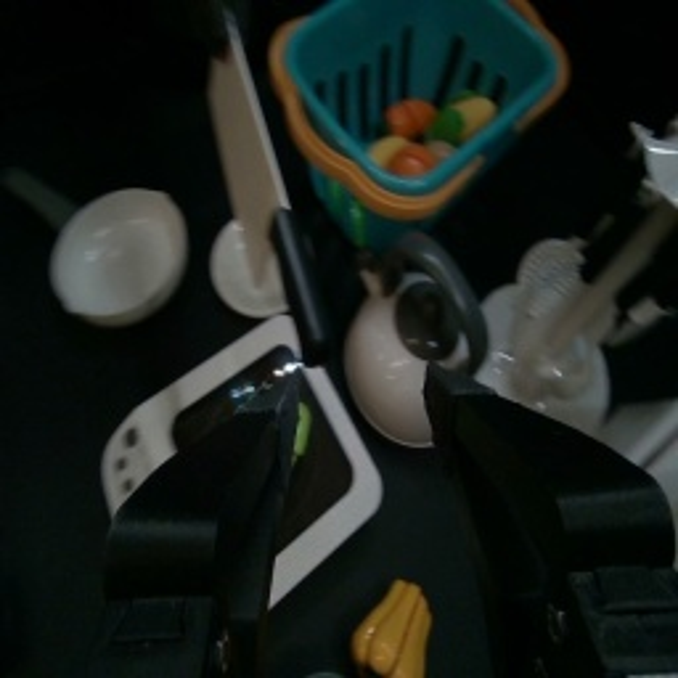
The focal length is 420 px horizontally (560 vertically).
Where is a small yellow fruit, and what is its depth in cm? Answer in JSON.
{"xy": [393, 631], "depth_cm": 28.9}
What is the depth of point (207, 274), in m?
0.435
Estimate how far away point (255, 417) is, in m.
0.109
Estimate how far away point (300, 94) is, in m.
0.362
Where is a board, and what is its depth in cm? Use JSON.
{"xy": [154, 422], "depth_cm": 33.4}
